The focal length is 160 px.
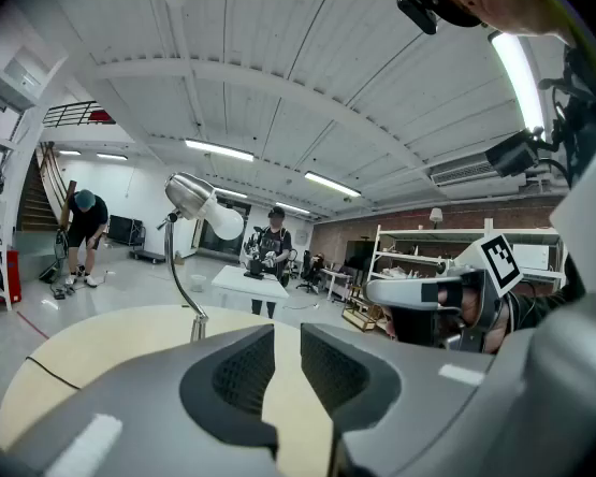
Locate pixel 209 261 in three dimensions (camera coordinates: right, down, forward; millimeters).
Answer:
(-2907, 755, 4856)

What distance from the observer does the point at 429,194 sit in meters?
2.993

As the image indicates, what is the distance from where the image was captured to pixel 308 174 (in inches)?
115.27

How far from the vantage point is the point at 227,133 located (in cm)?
256.9

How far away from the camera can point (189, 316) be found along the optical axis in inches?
23.05

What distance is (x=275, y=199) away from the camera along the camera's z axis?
17.601 feet

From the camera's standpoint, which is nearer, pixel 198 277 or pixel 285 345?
pixel 285 345

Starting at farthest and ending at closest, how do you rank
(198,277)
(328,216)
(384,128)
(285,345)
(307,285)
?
(328,216) → (307,285) → (198,277) → (384,128) → (285,345)

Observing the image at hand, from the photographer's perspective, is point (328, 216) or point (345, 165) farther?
point (328, 216)

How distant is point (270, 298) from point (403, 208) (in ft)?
12.355

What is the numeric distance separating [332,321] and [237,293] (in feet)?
7.472

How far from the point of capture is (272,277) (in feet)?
5.860

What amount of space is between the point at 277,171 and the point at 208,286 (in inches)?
123.61

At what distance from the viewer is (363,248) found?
398.5cm

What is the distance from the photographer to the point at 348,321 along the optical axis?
2927 mm

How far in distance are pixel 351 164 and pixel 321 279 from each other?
10.682 feet

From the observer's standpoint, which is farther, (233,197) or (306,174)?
(233,197)

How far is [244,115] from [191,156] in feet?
7.943

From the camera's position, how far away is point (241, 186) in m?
5.098

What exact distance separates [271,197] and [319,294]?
137.85 inches

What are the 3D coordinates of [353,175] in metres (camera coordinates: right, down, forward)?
(1.224, -1.374, 3.345)

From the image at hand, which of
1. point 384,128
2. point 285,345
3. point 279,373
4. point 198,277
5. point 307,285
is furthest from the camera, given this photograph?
point 307,285

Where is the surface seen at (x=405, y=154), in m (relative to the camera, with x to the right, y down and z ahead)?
(1.583, -1.242, 2.014)
